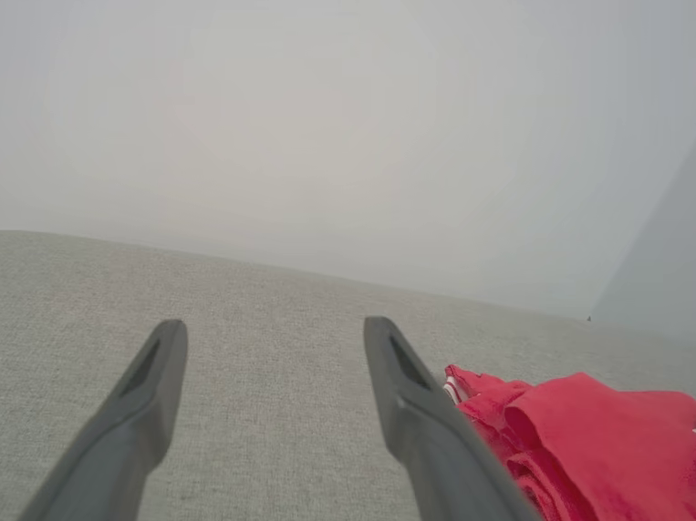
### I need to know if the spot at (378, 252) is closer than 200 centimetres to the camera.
Yes

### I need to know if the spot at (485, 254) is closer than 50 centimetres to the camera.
No

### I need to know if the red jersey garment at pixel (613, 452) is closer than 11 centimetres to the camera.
No

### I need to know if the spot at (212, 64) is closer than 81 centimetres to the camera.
Yes

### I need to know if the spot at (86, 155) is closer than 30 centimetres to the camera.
No

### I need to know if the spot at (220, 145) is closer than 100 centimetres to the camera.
Yes

